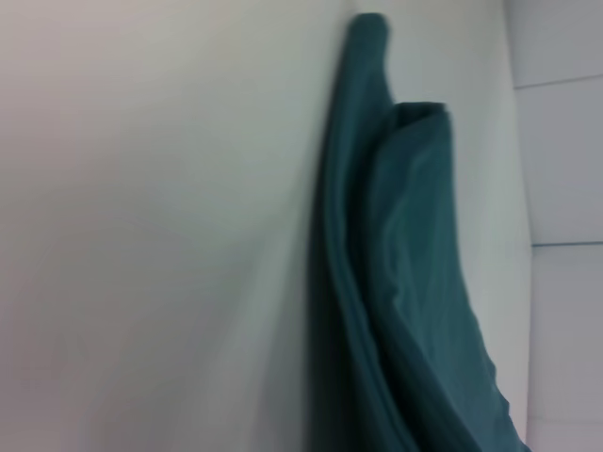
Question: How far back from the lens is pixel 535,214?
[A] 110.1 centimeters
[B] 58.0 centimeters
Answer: A

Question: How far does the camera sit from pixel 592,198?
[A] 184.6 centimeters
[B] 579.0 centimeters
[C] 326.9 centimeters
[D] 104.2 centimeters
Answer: D

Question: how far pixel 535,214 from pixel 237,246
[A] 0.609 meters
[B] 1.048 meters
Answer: B

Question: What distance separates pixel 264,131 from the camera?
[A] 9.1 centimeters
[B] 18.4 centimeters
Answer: B

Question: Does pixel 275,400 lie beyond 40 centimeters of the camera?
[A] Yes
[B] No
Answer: B

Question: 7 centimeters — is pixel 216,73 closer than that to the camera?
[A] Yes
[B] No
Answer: B

